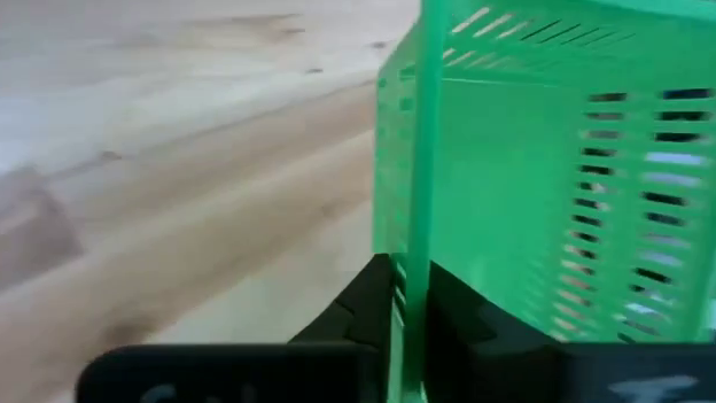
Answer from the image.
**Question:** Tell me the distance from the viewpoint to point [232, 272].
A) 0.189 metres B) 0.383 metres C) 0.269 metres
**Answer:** A

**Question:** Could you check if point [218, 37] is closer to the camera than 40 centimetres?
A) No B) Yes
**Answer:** B

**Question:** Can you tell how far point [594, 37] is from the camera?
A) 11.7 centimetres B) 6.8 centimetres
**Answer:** A

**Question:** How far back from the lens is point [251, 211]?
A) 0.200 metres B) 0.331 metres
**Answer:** A

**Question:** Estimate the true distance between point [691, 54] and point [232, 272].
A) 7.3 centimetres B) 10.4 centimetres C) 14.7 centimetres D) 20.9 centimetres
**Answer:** D

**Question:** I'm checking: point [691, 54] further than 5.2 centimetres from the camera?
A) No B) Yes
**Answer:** B

